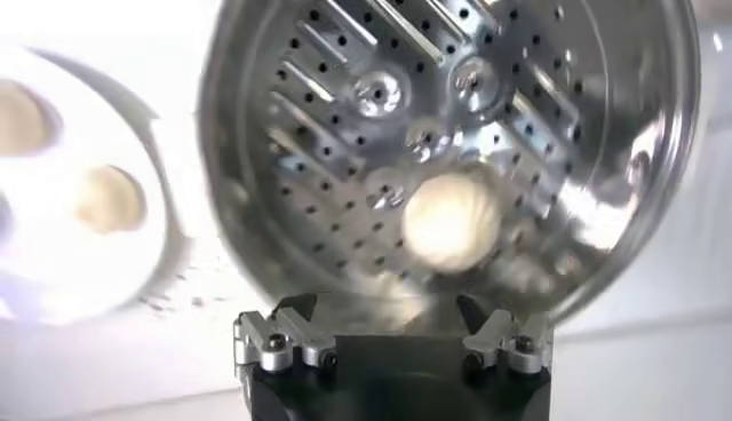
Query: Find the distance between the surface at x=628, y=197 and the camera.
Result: 10.7 inches
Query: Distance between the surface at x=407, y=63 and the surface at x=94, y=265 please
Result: 17.7 inches
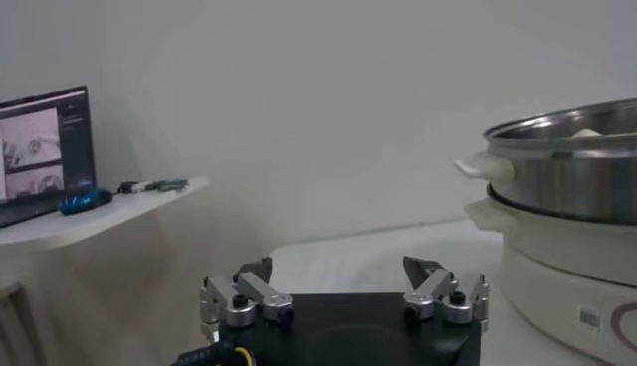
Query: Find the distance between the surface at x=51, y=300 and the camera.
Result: 38.2 inches
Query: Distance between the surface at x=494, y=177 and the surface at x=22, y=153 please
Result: 38.1 inches
